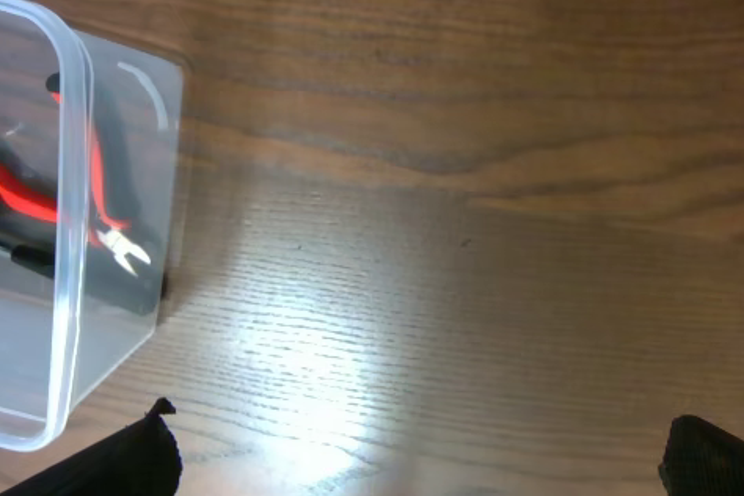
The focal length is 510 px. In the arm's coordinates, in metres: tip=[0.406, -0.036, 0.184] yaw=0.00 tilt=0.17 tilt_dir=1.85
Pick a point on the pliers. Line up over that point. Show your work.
Pliers: at (32, 203)
Where the gripper would land: (434, 242)
Error right in the image ≈ -0.226 m
Error up in the image ≈ 0.019 m
Image right, in the arm's axes = (cos(yaw), sin(yaw)) = (cos(0.00), sin(0.00)) = (1.000, 0.000)
Image up, in the arm's axes = (-sin(yaw), cos(yaw)) = (0.000, 1.000)
Move = error right * image right + error up * image up = -0.226 * (1.000, 0.000) + 0.019 * (0.000, 1.000) = (-0.226, 0.019) m
New position = tip + move = (0.406, -0.036) + (-0.226, 0.019) = (0.180, -0.017) m
Length of the move = sqrt((-0.226)^2 + 0.019^2) = 0.227 m
Lined up to begin with (within 0.02 m)? 0.227 >= 0.02, so no
